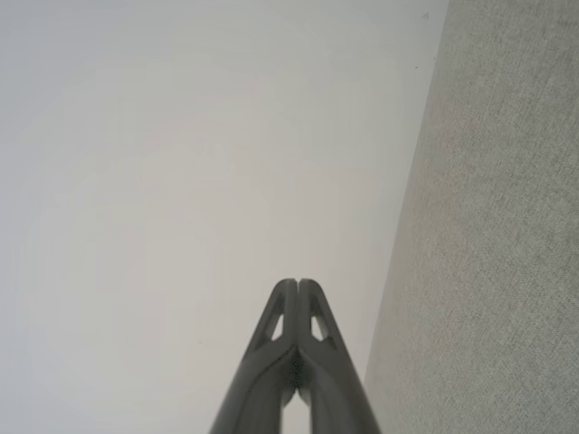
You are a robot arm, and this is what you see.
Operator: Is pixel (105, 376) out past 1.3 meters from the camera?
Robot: nope
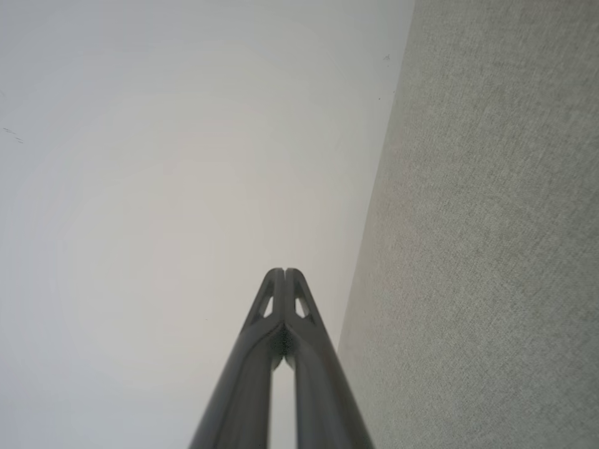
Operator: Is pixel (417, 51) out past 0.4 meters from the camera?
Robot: nope
